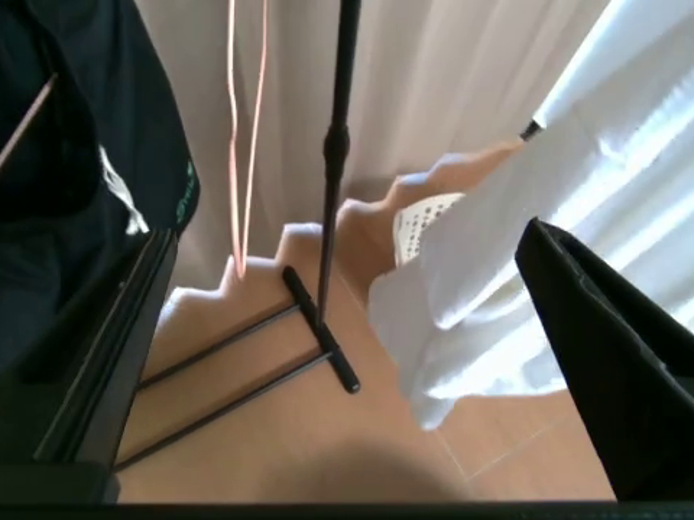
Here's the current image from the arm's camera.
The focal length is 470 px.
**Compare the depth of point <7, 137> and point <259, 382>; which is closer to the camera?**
Point <7, 137> is the nearer one.

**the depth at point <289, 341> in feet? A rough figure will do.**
The depth is 4 ft.

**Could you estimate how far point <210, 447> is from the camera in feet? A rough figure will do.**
It's about 4 ft away.

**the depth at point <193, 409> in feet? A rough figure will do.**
Depth: 4 ft.

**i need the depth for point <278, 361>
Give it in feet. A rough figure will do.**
I'd estimate 4 ft.

